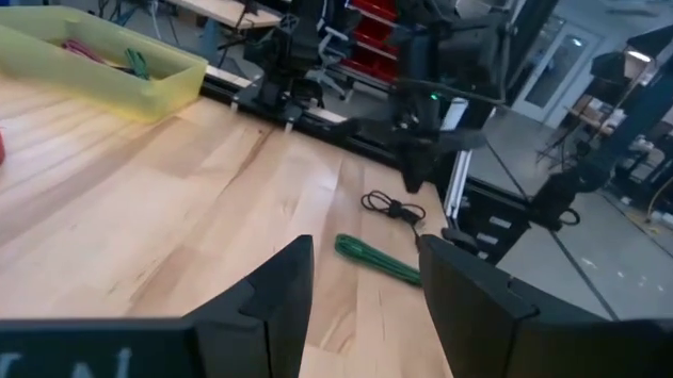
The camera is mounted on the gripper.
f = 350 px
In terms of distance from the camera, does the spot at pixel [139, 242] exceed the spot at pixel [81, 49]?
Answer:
No
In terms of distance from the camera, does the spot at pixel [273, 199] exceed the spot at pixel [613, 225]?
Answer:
No
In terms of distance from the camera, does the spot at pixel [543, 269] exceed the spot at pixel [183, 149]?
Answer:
Yes
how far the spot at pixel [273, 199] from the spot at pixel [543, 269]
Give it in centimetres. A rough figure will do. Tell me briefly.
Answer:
It's about 255 cm.
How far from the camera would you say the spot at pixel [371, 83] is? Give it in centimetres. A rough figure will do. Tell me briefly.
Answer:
406 cm from the camera.
